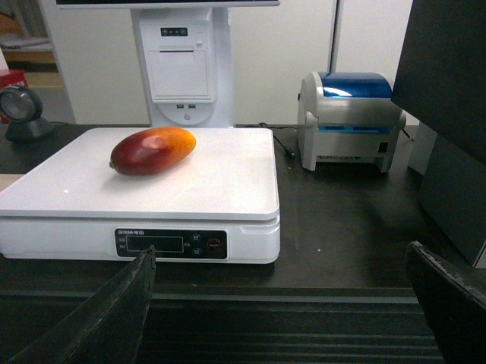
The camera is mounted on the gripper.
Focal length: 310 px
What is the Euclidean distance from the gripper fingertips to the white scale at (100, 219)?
Roughly 12.2 inches.
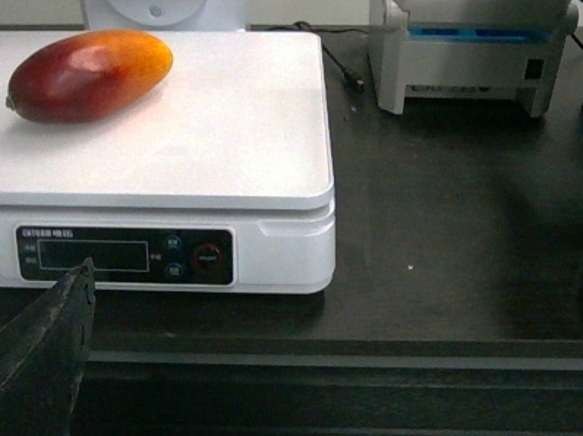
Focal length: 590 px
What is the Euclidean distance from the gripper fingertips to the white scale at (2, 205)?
Roughly 11.9 inches.
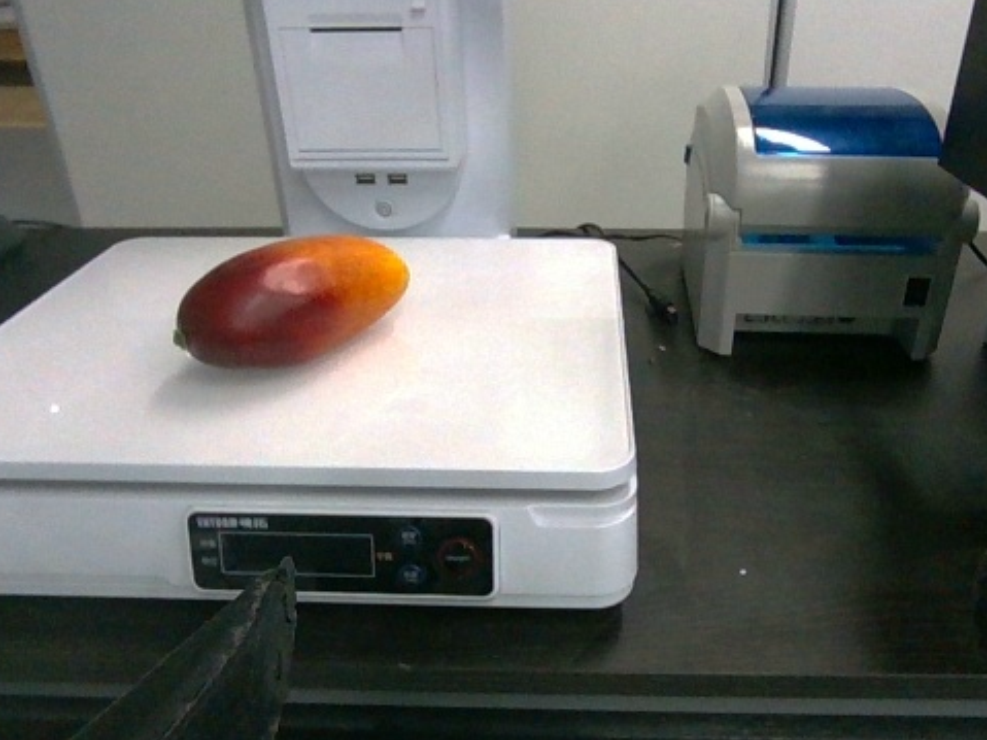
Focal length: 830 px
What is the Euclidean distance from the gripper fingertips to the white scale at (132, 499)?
Roughly 12.4 inches.
